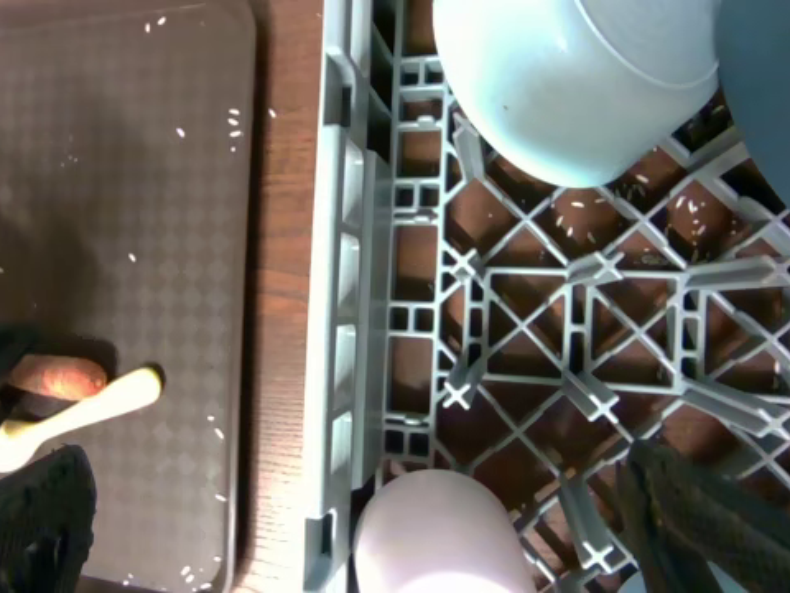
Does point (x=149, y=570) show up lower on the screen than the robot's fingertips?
Yes.
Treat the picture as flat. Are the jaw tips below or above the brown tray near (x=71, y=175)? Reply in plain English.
In the picture, the jaw tips are below the brown tray near (x=71, y=175).
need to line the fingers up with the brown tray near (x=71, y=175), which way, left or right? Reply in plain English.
Horizontally, the brown tray near (x=71, y=175) is offset from the gripper to the left.
